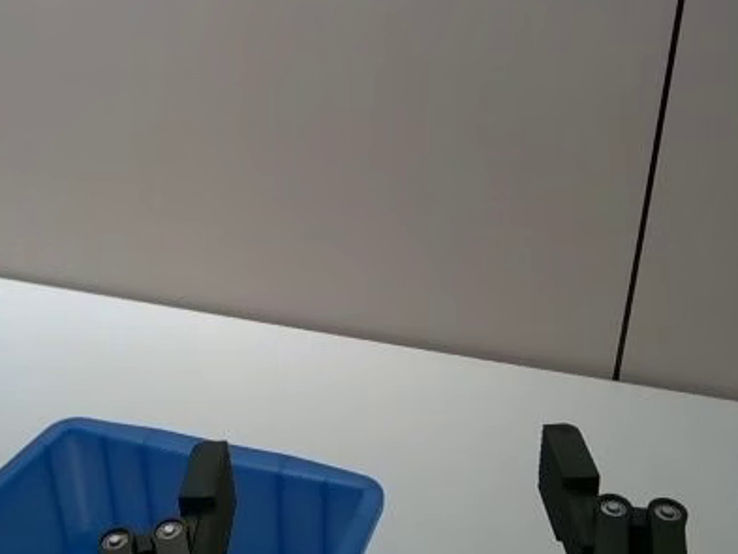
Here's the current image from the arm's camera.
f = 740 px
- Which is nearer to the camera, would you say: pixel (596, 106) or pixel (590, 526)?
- pixel (590, 526)
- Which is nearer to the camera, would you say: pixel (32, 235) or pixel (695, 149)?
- pixel (695, 149)
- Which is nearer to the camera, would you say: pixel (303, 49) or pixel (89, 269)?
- pixel (303, 49)
